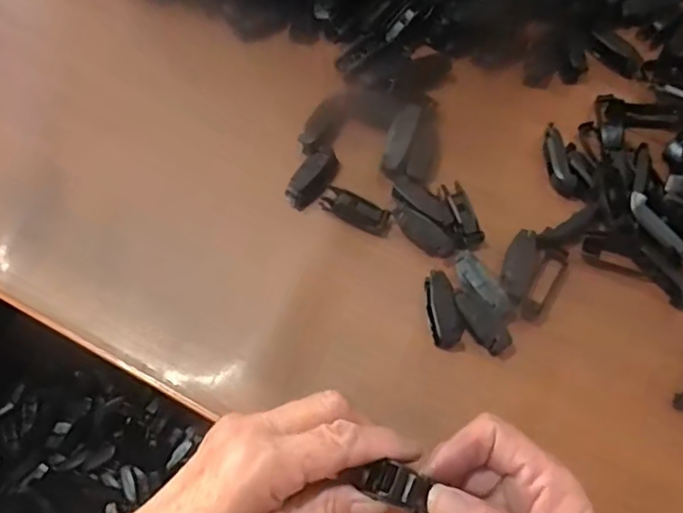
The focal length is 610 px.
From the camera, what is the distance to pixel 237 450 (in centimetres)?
25.6

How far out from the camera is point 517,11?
1.575ft

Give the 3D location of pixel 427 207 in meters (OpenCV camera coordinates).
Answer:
(0.059, -0.034, 0.423)

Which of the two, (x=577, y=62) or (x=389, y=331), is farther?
(x=577, y=62)

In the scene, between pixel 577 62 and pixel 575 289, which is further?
pixel 577 62

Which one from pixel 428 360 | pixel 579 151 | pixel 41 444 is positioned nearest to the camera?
pixel 428 360

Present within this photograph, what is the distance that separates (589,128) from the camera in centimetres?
46.3

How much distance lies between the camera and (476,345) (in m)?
0.403

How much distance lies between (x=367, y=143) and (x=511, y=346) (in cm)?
17.5

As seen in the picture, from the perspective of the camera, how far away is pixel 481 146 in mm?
452

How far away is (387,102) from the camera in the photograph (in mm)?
455

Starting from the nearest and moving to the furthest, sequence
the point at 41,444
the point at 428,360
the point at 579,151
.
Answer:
the point at 428,360
the point at 579,151
the point at 41,444

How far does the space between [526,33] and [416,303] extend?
0.781 feet

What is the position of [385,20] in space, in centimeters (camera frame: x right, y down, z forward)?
(3.4, -18.5, 47.9)

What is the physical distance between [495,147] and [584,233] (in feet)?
0.294

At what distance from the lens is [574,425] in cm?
39.7

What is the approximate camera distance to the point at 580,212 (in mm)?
425

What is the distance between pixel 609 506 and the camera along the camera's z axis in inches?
14.96

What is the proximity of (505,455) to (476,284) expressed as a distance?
0.146 m

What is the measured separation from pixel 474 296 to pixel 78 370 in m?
0.775

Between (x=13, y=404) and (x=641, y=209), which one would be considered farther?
(x=13, y=404)

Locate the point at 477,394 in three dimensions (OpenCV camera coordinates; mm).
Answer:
(88, 90, 397)

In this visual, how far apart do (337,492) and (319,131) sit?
262 millimetres
